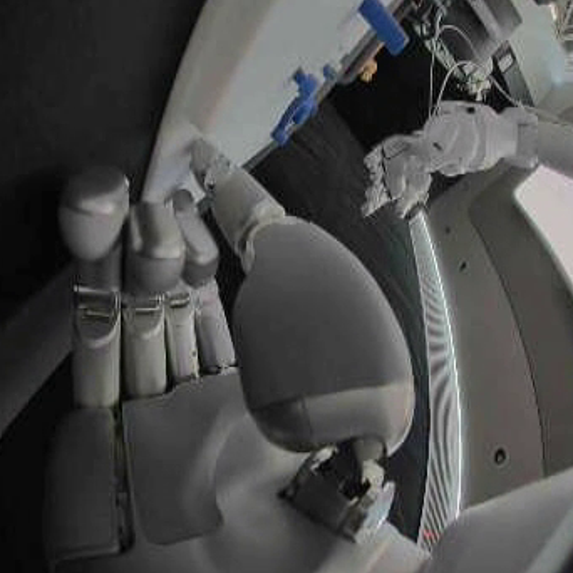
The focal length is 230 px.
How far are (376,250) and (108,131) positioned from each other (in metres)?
1.738

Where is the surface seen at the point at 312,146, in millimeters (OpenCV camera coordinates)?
(213, -793, 1497)

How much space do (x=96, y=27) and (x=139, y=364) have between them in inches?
3.70

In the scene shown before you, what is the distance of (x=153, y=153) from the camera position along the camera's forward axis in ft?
0.263

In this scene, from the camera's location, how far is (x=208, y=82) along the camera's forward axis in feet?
0.192

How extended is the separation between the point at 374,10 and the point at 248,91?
0.361 ft

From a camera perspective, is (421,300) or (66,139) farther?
(421,300)

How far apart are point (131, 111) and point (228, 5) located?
1.69 inches

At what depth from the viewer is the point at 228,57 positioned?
0.172 ft

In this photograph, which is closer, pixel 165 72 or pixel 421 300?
pixel 165 72

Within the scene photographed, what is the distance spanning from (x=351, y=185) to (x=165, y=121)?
1852 millimetres

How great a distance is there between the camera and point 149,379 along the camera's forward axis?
0.267 ft

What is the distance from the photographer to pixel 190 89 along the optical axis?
60 millimetres

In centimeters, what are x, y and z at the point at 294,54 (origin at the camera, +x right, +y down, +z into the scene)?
(0.8, -8.6, 8.3)

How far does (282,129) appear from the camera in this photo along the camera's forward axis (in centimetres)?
27.0

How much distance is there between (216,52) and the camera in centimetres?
5.1

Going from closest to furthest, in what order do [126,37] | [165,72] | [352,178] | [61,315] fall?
[126,37]
[165,72]
[61,315]
[352,178]

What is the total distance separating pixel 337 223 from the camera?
4.355 ft

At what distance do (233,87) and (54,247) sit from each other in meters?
0.089

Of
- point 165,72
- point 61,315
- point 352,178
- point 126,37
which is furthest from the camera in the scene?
point 352,178

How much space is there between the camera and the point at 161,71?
0.052m

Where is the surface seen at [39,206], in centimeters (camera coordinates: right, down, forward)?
(-7.6, -1.7, 4.0)

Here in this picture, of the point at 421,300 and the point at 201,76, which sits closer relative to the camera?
the point at 201,76
